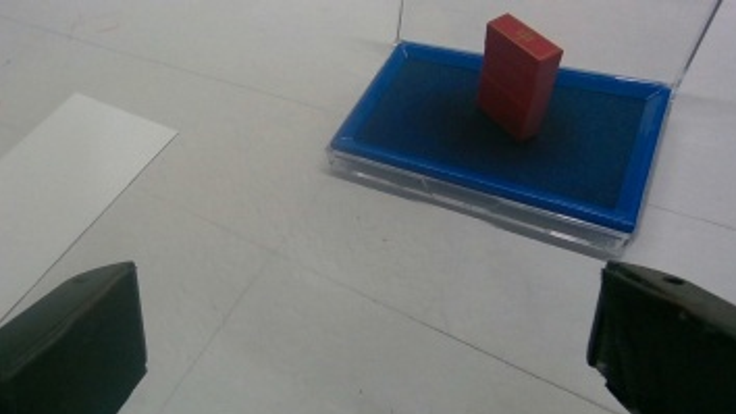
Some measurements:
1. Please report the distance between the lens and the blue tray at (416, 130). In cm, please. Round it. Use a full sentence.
The blue tray at (416, 130) has a depth from the camera of 22 centimeters.
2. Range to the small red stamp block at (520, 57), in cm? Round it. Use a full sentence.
The small red stamp block at (520, 57) sits 18 centimeters from the camera.
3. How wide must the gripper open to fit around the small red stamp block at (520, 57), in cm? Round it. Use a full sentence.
From the image, the width of the small red stamp block at (520, 57) is estimated at 3 centimeters.
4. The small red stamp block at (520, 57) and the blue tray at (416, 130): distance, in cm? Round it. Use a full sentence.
Measured point to point, the small red stamp block at (520, 57) and the blue tray at (416, 130) are 5 centimeters apart.
